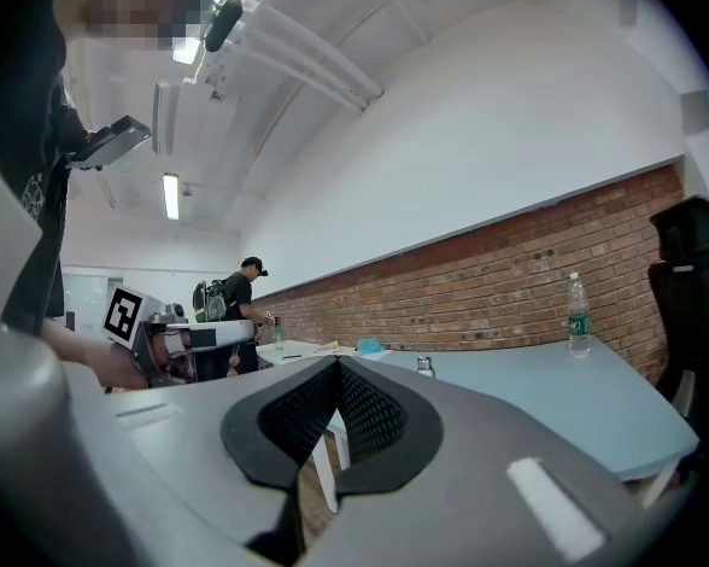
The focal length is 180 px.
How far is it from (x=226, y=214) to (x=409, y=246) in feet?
11.995

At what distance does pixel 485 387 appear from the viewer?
1.784 ft

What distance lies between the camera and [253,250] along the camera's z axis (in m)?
2.915

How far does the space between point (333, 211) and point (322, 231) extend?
0.663 ft

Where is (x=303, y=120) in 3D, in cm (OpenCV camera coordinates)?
(-51.2, -171.9, 145.9)

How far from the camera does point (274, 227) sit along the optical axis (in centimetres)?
230.6

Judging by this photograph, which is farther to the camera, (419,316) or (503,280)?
(419,316)

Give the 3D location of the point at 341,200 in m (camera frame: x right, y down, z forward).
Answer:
(-0.097, -0.670, 1.391)

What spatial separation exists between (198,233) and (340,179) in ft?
12.039

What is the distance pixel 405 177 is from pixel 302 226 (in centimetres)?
118.0

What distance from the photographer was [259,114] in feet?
4.456

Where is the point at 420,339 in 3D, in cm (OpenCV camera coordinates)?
(41.6, 35.5, 111.2)

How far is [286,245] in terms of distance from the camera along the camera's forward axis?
2.036 metres

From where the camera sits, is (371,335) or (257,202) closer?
(371,335)

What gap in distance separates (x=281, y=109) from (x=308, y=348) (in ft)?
7.860

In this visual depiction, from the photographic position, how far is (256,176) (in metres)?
2.169

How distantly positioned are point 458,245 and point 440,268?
16.7cm

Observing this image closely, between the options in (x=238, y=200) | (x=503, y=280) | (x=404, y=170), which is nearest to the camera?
(x=503, y=280)

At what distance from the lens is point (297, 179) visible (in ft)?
6.244

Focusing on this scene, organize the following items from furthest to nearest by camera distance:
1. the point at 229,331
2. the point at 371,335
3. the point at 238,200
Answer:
the point at 238,200 > the point at 371,335 > the point at 229,331

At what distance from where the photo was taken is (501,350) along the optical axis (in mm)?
796

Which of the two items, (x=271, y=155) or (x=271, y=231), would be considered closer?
(x=271, y=155)

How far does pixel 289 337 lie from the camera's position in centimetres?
226.4
